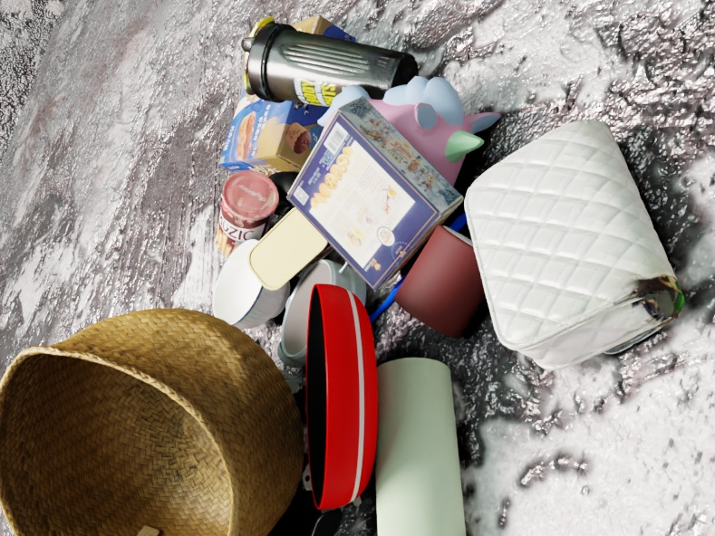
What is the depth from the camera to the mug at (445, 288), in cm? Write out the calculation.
Edge pixels: (470, 239), (419, 321)
Physical size parallel to the image plane ≈ 9.2 cm
Size in pixels = √((470 - 419)² + (321 - 239)²) = 97 px
Focal length ≈ 830 px
Depth = focal length · physical size / size in pixels = 830 · 9.2 / 97 = 78.7 cm
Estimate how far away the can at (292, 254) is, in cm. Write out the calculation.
Edge pixels: (256, 276), (313, 224)
Physical size parallel to the image plane ≈ 9.0 cm
Size in pixels = √((313 - 256)² + (276 - 224)²) = 77 px
Depth = focal length · physical size / size in pixels = 830 · 9.0 / 77 = 97.0 cm
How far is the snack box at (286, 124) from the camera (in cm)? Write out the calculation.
Edge pixels: (318, 16), (260, 172)
Physical size parallel to the image plane ≈ 23.1 cm
Size in pixels = √((318 - 260)² + (172 - 16)²) = 166 px
Depth = focal length · physical size / size in pixels = 830 · 23.1 / 166 = 115.5 cm
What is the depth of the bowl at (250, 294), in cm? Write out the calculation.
Edge pixels: (232, 251), (278, 315)
Physical size parallel to the image plane ≈ 10.1 cm
Size in pixels = √((278 - 232)² + (315 - 251)²) = 79 px
Depth = focal length · physical size / size in pixels = 830 · 10.1 / 79 = 106.1 cm
